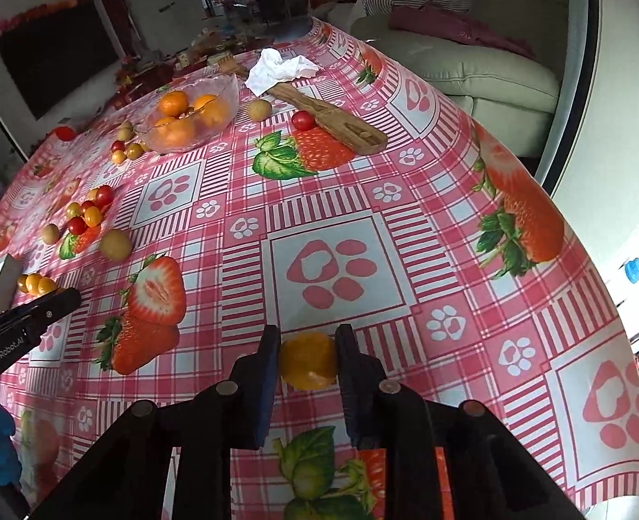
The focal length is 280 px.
> How much is the distance from the surface at <501, 316> to the surface at <307, 73>? Round it. Reply in plain English.
The distance is about 35 centimetres.
> What's the camera's distance to the surface at <307, 73>? Round it. Reply in plain English.
31 centimetres or so.
> Can you measure the surface at <419, 101> to the surface at <161, 316>? Round it. Reply in plain English.
24 centimetres or so.
> Tell me how far into the scene the surface at <519, 351> sits, measured from the camera. Round it. Reply in plain English.
About 10 centimetres.
> What's nearer the camera in this picture, the surface at <242, 31> or the surface at <419, 101>? Reply in plain English.
The nearer one is the surface at <419, 101>.
